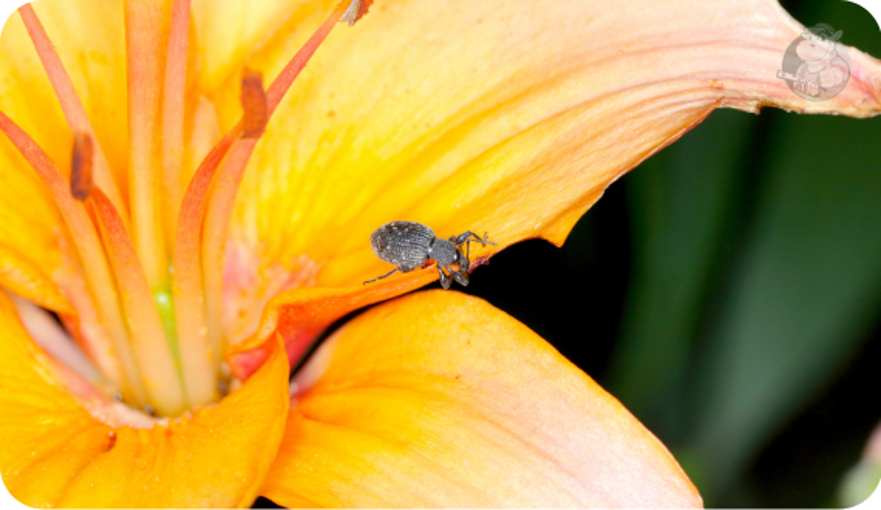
depth difference (the weevil at pixel (424, 249) farther than the anther at pixel (82, 166)): 21mm
3D distance between the weevil at pixel (424, 249) and the stamen at pixel (190, 283): 23mm
the spot at (778, 404) vs the stamen at pixel (190, 283) closest: the stamen at pixel (190, 283)
the spot at (738, 53) camera depth: 129mm
measured distance the anther at pixel (82, 166) to the spot at (778, 404): 89mm
lens-to-spot at (479, 73) distance: 141mm
